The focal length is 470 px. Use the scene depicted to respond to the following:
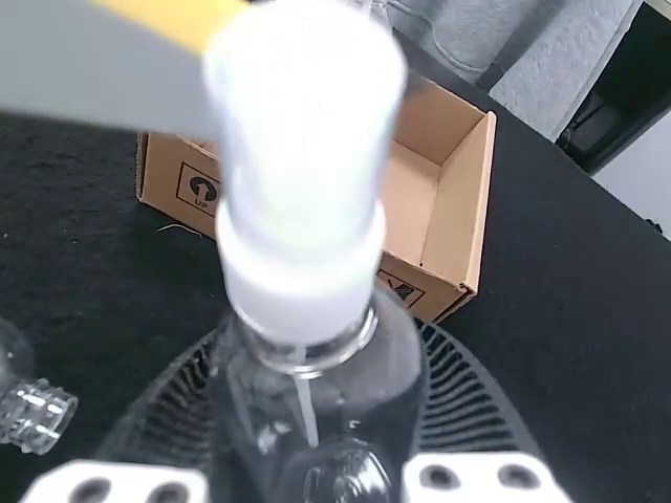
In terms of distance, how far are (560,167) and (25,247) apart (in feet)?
1.193

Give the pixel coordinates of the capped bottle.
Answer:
(305, 262)

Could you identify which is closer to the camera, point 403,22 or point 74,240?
point 74,240

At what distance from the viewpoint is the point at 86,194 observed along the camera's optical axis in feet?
0.712

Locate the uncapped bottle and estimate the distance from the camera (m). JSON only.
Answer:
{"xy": [30, 413], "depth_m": 0.140}

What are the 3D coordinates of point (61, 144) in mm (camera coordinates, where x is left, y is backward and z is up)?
(127, -227, 49)

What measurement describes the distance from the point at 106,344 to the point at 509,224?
24.8cm

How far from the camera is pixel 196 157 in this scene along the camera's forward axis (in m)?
0.190

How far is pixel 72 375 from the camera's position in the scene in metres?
0.173

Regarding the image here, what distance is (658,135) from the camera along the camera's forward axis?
2.931 feet

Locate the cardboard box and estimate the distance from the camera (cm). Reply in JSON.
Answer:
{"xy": [445, 199], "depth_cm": 28.2}

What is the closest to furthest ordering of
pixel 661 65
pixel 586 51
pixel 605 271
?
pixel 605 271 → pixel 586 51 → pixel 661 65

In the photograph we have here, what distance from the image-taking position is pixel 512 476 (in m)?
0.073

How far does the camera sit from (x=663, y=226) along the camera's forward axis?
0.918m

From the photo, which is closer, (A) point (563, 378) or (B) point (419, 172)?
(A) point (563, 378)

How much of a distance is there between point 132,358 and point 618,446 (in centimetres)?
23.7

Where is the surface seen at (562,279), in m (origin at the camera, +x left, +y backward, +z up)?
(-0.148, -0.302, -0.021)

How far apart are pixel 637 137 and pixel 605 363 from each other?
0.830 metres

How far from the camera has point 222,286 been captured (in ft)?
0.705

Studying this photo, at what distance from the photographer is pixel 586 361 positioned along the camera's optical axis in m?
0.269
